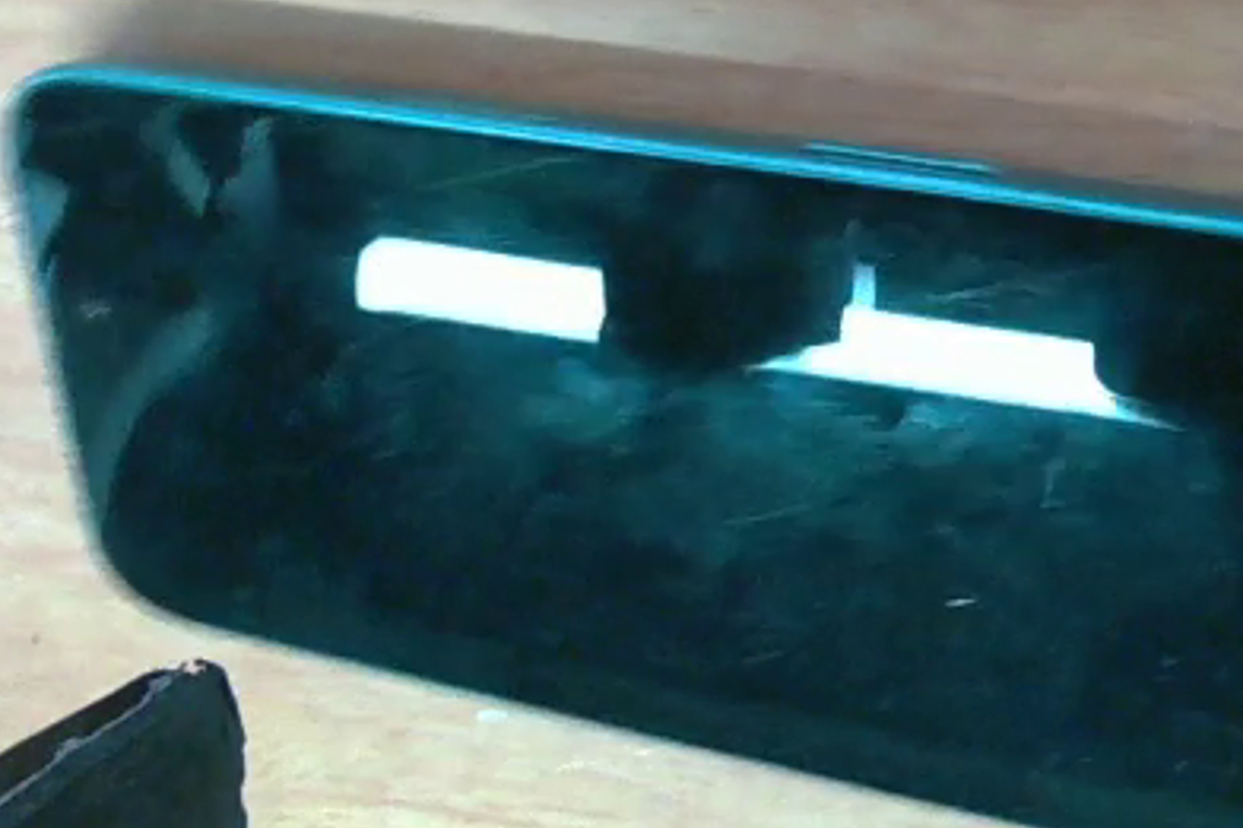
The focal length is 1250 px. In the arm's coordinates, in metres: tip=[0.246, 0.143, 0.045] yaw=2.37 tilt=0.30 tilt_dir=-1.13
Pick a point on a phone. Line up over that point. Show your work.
Phone: at (971, 486)
Where the gripper would land: (898, 538)
Offset right in the picture ≈ 0.007 m
Offset up in the picture ≈ 0.007 m
Picture right, in the arm's axes = (cos(yaw), sin(yaw)) = (cos(2.37), sin(2.37)) = (-0.717, 0.697)
Picture up, in the arm's axes = (-sin(yaw), cos(yaw)) = (-0.697, -0.717)
Move = offset right × picture right + offset up × picture up = 0.007 × (-0.717, 0.697) + 0.007 × (-0.697, -0.717) = (-0.010, 0.000) m
Goal = tip + move = (0.246, 0.143) + (-0.010, 0.000) = (0.236, 0.143) m
Length of the move = √((-0.010)² + 0.000²) = 0.010 m
Lined up before the move (within 0.02 m)? 0.010 < 0.02, so yes
